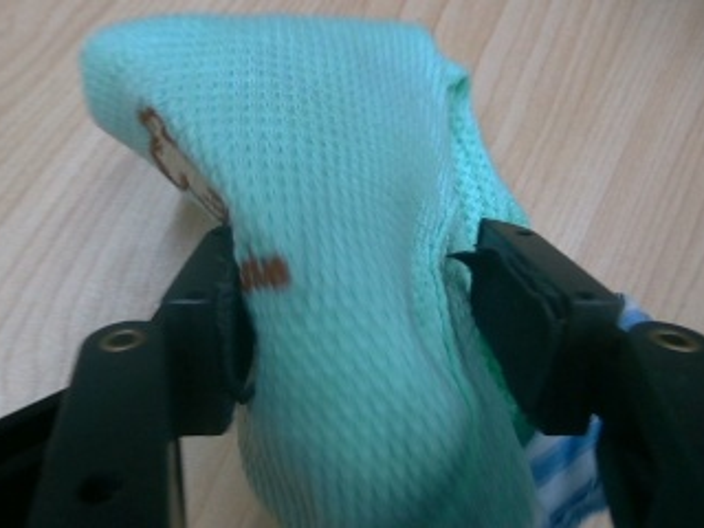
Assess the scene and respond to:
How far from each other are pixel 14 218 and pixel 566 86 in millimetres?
180

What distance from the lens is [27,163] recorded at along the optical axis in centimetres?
13.6

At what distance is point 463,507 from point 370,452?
2.1 cm

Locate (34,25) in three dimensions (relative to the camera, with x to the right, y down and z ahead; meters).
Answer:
(-0.104, -0.078, 0.151)

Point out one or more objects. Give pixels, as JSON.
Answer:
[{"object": "green cloth", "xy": [328, 166]}]

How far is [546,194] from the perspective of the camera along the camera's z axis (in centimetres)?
15.3

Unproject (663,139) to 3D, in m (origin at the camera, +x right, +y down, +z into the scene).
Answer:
(0.105, -0.042, 0.165)

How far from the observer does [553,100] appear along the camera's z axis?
0.165 m

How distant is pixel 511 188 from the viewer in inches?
5.98

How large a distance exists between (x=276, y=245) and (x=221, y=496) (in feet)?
0.235

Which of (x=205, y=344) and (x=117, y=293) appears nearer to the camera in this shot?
(x=205, y=344)

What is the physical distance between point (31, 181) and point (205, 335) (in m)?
0.100

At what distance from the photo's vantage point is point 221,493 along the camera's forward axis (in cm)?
11.5

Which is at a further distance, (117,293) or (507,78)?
(507,78)

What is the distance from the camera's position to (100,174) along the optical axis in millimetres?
137

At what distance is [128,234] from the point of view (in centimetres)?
13.2

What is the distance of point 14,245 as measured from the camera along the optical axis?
12.8cm

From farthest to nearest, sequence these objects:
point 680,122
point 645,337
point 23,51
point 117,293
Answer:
1. point 680,122
2. point 23,51
3. point 117,293
4. point 645,337
